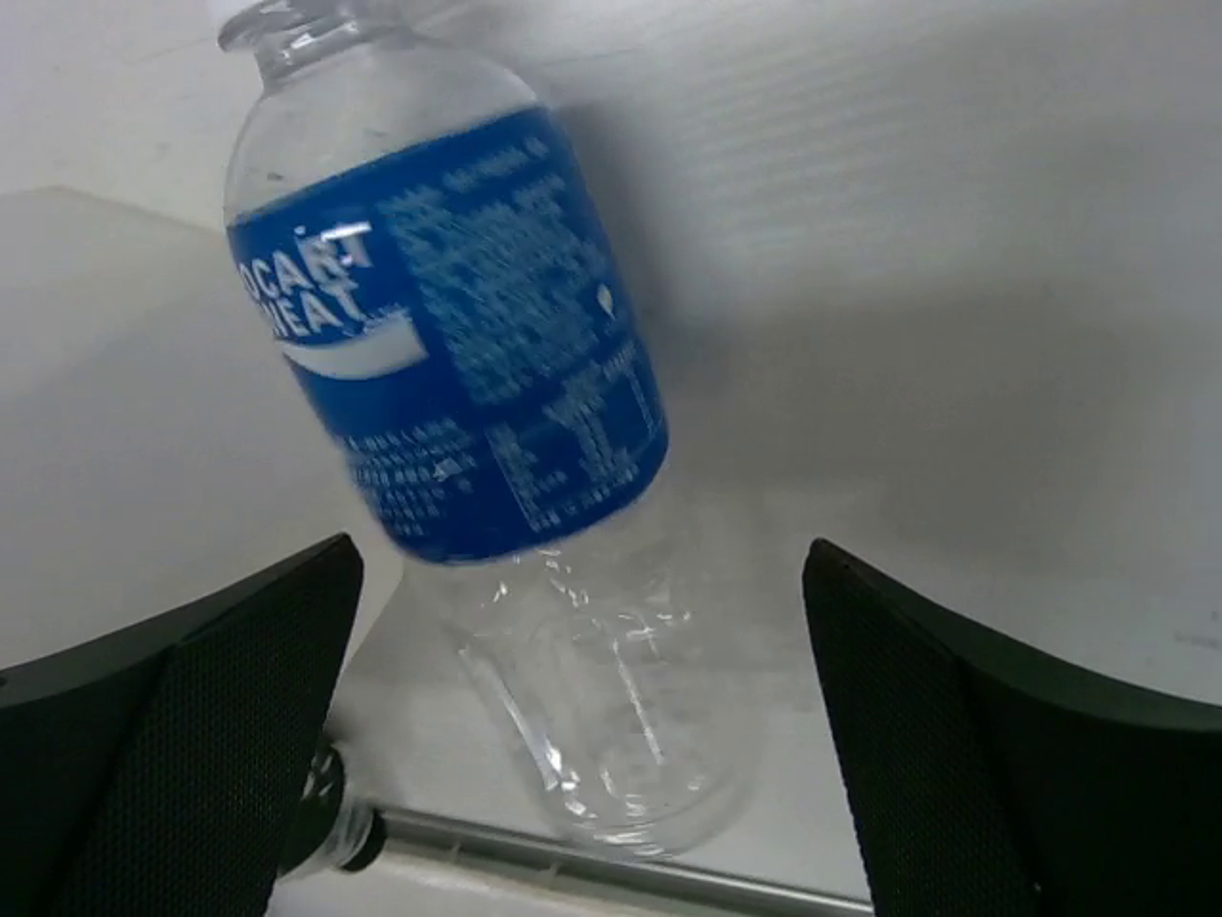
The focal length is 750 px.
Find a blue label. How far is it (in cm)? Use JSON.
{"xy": [440, 295], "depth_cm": 10.9}
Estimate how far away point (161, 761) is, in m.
0.08
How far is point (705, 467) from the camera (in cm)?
17.9
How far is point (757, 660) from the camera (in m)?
0.21
